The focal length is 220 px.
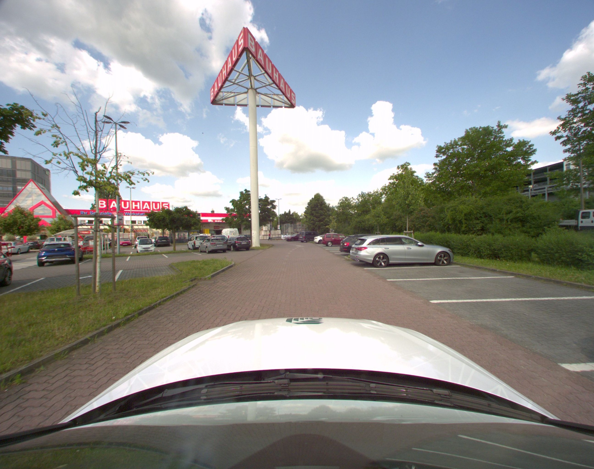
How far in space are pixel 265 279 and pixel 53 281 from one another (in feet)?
28.1

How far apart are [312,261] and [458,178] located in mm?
22629

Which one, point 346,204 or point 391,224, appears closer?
point 391,224

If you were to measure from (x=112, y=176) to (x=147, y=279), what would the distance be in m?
3.56

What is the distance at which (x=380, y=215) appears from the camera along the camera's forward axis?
2618cm

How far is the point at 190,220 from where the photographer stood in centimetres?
2233

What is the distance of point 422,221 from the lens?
73.2 ft

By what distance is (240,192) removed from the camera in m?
29.2

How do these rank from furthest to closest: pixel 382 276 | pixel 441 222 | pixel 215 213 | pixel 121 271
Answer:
pixel 215 213
pixel 441 222
pixel 121 271
pixel 382 276

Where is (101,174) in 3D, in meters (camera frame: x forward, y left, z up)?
(4.98, 4.48, 1.29)

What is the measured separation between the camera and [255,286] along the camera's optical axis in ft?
21.7

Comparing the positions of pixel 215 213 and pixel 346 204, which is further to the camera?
pixel 215 213

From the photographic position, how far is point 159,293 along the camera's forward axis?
221 inches

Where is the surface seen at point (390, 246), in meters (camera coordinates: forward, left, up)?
(9.98, -4.02, -0.58)

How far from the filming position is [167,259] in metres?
16.8

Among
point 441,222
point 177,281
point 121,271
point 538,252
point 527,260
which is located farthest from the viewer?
point 441,222

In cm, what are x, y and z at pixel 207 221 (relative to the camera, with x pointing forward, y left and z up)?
(6869, 2896, 364)

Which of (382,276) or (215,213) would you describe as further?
(215,213)

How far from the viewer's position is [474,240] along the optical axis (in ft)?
38.2

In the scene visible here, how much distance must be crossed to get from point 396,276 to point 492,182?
2511cm

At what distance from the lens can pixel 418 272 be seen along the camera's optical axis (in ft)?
28.3

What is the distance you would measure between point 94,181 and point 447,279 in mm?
10245

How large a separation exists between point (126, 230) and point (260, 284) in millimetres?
72729
